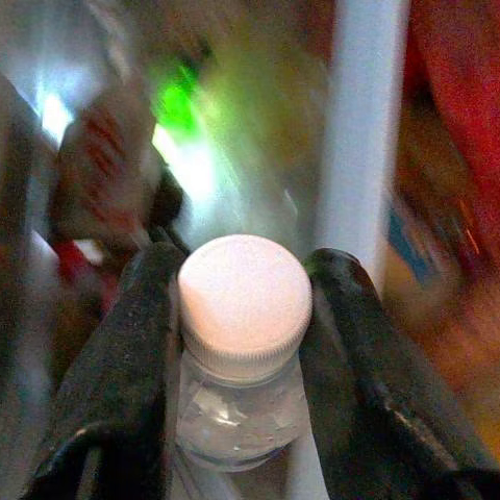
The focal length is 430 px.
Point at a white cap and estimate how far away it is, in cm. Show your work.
Position in the image: (245, 289)
Endpoints: (241, 234), (251, 381)
Size in pixels = √((251 - 241)² + (381 - 234)²) = 147 px
Real size ≈ 3.0 cm
Depth = focal length × real size / size in pixels = 430 × 3.0 / 147 = 8.8 cm
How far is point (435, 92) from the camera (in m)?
0.26
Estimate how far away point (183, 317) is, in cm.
8.3
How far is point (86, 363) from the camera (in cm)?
6.3
